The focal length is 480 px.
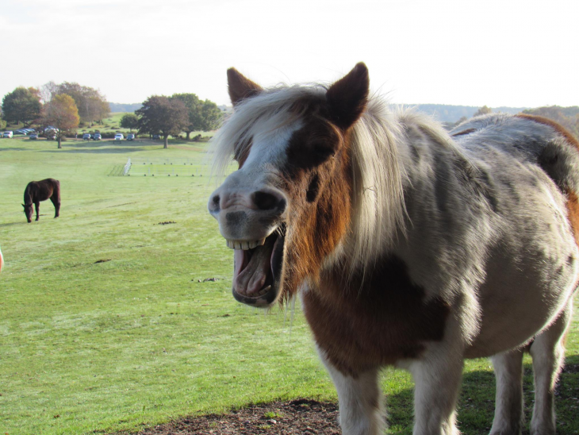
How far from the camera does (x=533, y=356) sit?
4.11m

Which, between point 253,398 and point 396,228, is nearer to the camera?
point 396,228

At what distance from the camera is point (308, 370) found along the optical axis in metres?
6.71

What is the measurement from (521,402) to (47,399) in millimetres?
5812

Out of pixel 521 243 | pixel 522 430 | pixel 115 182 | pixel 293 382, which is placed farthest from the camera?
pixel 115 182

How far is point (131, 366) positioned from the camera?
7.73 metres

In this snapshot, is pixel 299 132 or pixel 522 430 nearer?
pixel 299 132

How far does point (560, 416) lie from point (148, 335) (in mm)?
7266

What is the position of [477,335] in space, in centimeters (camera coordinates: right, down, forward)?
(110, 69, 278)

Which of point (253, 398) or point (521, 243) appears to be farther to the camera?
point (253, 398)

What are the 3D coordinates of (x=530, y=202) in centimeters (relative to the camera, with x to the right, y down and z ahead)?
(161, -10, 318)

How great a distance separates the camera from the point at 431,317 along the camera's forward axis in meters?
2.44

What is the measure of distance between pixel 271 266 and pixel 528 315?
196 centimetres

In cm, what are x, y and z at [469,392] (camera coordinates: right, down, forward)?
(195, 190, 515)

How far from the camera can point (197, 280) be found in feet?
45.1

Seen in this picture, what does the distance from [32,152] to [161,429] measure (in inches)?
2575

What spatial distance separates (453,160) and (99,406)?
5.36 metres

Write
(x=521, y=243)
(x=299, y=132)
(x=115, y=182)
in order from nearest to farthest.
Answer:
(x=299, y=132)
(x=521, y=243)
(x=115, y=182)

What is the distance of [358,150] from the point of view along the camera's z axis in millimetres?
2430

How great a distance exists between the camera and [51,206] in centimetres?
3081

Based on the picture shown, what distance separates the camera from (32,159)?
55.1 metres

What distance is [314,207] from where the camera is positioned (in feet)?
7.33

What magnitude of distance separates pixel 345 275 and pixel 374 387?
83 centimetres
